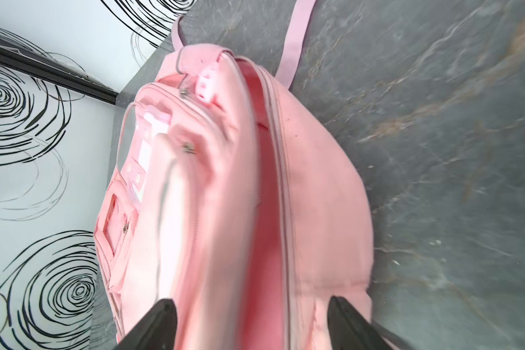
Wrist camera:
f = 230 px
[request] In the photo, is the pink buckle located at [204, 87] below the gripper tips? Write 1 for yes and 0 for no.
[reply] 0
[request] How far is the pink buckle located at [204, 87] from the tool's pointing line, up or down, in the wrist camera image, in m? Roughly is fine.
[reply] 0.07 up
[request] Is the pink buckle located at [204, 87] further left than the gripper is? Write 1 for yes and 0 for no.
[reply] 1
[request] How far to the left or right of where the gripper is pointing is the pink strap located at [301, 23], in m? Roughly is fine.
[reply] 0.06 right
